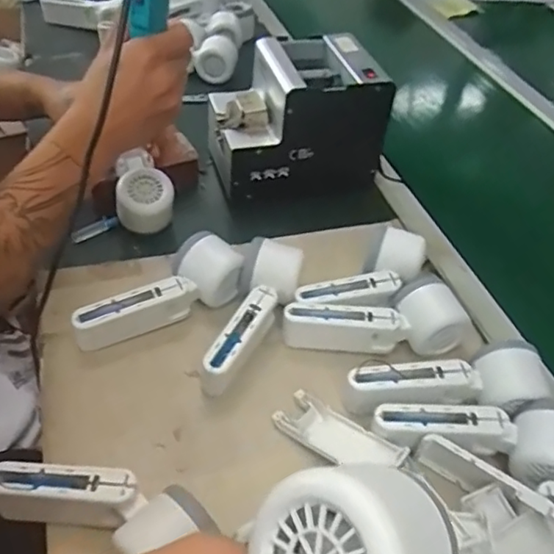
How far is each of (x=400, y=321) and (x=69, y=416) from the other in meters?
0.295

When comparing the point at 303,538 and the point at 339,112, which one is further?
the point at 339,112

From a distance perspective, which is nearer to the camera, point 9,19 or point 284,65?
point 284,65

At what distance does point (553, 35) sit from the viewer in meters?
1.448

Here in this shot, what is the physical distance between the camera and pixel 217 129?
0.698 metres

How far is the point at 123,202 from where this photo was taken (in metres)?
0.595

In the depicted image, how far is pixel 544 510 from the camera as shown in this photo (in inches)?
16.57

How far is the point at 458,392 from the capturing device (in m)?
0.489

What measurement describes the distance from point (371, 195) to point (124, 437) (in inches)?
16.42

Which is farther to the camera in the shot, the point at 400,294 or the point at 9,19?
the point at 9,19

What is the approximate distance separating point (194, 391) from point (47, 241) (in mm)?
178

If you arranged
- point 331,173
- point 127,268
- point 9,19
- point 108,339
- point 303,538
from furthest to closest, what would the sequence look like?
point 9,19, point 331,173, point 127,268, point 108,339, point 303,538

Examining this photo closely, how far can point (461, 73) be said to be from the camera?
184.2 centimetres

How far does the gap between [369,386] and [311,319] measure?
8.2 cm

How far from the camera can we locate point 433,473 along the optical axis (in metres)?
0.471

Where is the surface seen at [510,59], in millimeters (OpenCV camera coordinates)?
(604, -565, 1526)

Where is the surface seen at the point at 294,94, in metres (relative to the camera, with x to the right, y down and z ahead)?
(0.018, -0.189, 0.606)

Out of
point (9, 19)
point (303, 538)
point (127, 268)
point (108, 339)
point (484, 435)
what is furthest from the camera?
point (9, 19)

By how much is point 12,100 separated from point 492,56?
1.280 meters

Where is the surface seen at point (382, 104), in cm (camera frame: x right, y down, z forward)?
(11.5, -18.8, 64.2)

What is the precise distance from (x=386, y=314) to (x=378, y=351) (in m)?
0.036

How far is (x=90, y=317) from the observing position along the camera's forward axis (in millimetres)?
503

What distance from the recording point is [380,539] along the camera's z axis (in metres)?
0.181
